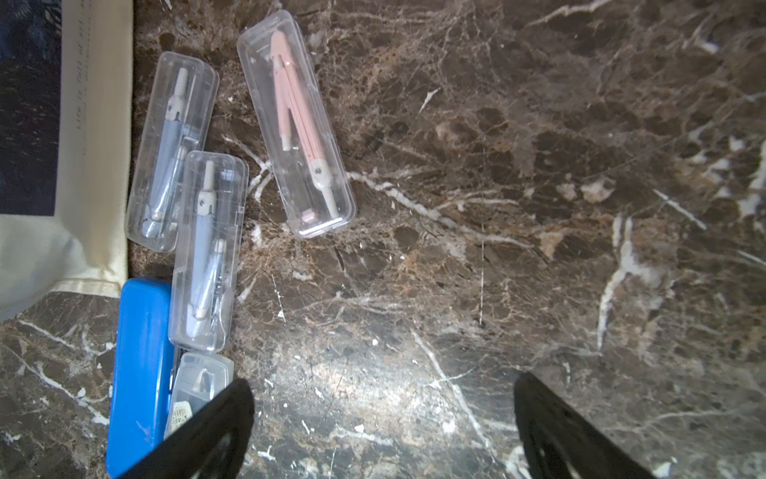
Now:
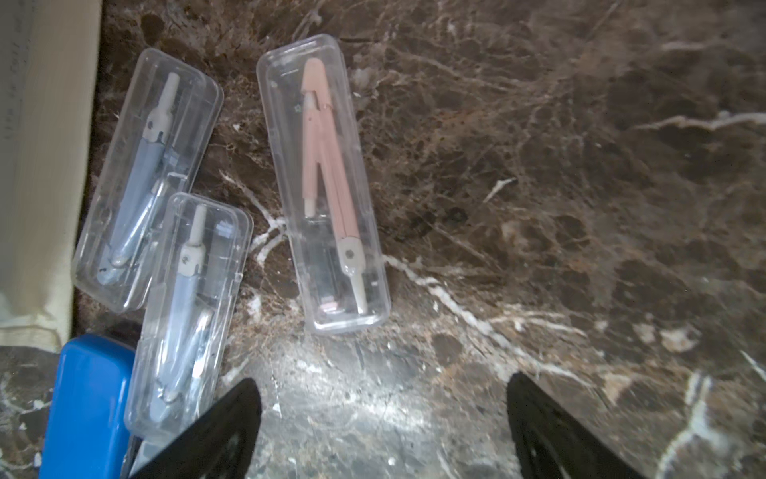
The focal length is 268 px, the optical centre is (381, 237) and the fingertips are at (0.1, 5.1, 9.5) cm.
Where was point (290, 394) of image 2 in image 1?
[290, 301]
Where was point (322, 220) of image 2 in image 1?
[296, 151]
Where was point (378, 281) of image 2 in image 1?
[343, 190]
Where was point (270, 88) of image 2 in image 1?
[250, 62]
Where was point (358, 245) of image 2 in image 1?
[324, 163]
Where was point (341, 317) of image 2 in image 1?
[319, 224]
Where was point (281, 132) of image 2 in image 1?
[260, 92]
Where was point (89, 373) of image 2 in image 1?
[141, 303]
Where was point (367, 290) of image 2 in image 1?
[335, 198]
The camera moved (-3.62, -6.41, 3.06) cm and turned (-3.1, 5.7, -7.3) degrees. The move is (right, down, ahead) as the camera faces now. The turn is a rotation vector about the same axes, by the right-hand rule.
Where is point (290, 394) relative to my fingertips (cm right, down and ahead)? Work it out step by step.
In image 1: (290, 301)
Lens distortion: small
Without the rotation = (290, 301) rotated by (3.1, -5.7, 7.3) degrees = (253, 274)
Shift in y = 274 - 394 = -120 px
Pixels from centre = 274 - 237 = 37 px
Depth = (focal length · move down - pixels from centre · move ahead) / shift = (268 · (-6.41) - 37 · 3.06) / (-120) = (-1717.88 - 113.22) / (-120) = -1831.1 / (-120) = 15.3 cm
Right of the camera ≈ -5.1 cm
Down from the camera ≈ 8.4 cm
From the fingertips = (right, down, depth) - fingertips = (-5.1, 8.4, 15.3) - (0.1, 5.1, 9.5) = (-5.2, 3.3, 5.8) cm
Between the fingers? no
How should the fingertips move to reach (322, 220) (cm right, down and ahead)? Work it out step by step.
In image 1: (296, 151)
Lens distortion: small
Without the rotation = (296, 151) rotated by (3.1, -5.7, 7.3) degrees = (277, 119)
Shift in y = 119 - 220 = -101 px
Pixels from centre = 119 - 237 = -118 px
Depth = (focal length · move down - pixels from centre · move ahead) / shift = (268 · (-6.41) - (-118) · 3.06) / (-101) = (-1717.88 - (-361.08)) / (-101) = -1356.8 / (-101) = 13.4 cm
Right of the camera = (x - centre x) · depth / focal length = (322 - 381) · 13.4 / 268 = -3.0 cm
Down from the camera = (y - centre y) · depth / focal length = (220 - 237) · 13.4 / 268 = -0.9 cm
From the fingertips = (right, down, depth) - fingertips = (-3.0, -0.9, 13.4) - (0.1, 5.1, 9.5) = (-3.1, -6.0, 3.9) cm
Between the fingers? no
